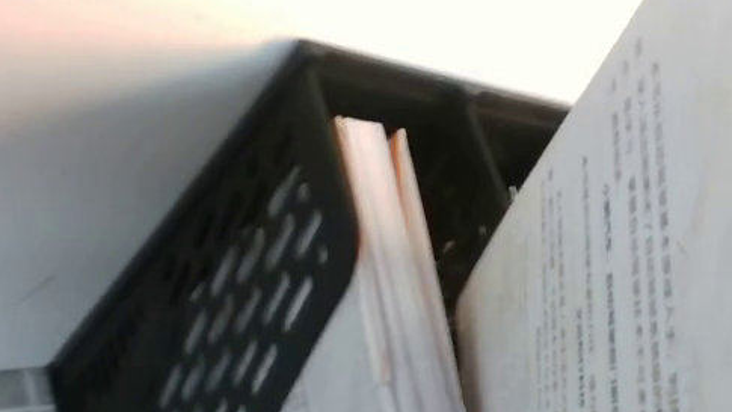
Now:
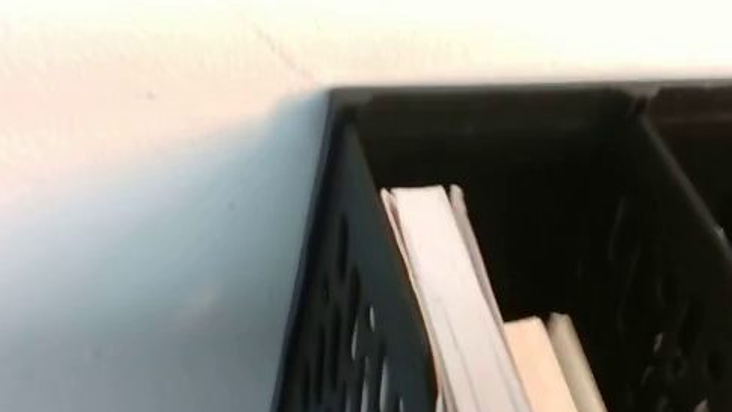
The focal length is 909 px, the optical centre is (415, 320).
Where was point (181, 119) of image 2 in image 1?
[199, 33]
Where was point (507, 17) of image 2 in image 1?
[423, 29]
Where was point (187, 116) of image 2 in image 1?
[204, 32]
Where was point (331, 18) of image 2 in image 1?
[323, 2]
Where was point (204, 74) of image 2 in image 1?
[228, 11]
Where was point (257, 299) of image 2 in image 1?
[184, 160]
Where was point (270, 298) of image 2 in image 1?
[193, 161]
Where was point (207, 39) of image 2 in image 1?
out of view
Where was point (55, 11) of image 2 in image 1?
out of view
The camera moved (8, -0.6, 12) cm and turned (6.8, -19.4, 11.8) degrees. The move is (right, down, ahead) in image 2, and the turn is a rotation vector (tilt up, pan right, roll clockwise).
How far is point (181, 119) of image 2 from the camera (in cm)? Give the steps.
Match in image 1: (199, 33)
Lens distortion: small
With the camera's turn undone = (199, 33) rotated by (-6.8, 19.4, -11.8) degrees = (471, 171)
Shift in x = 471 - 181 = 290 px
Pixels from centre = 471 - 415 = 56 px
Depth = (focal length * move right - pixels from centre * move ahead) / shift = (909 * 8 - 56 * 12) / 290 = (7272 - 672) / 290 = 6600 / 290 = 22.8 cm
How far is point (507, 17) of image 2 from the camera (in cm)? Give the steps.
Match in image 1: (423, 29)
Lens distortion: small
With the camera's turn undone = (423, 29) rotated by (-6.8, 19.4, -11.8) degrees = (685, 105)
Shift in x = 685 - 507 = 178 px
Pixels from centre = 685 - 415 = 270 px
Depth = (focal length * move right - pixels from centre * move ahead) / shift = (909 * 8 - 270 * 12) / 178 = (7272 - 3240) / 178 = 4032 / 178 = 22.7 cm
